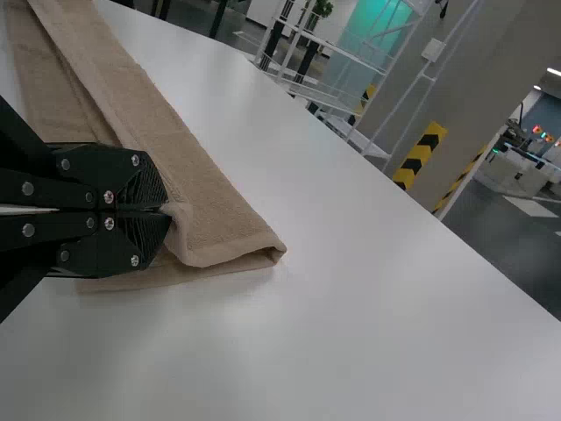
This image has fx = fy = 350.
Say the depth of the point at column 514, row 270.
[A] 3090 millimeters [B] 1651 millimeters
A
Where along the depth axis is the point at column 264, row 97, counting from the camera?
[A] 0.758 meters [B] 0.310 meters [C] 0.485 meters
A
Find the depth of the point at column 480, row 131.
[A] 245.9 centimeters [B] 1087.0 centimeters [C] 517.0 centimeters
A
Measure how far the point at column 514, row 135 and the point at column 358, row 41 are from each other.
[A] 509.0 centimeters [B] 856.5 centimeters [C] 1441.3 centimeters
B
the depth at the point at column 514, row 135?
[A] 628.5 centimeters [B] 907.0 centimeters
B
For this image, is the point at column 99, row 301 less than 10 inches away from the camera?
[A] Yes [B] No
A
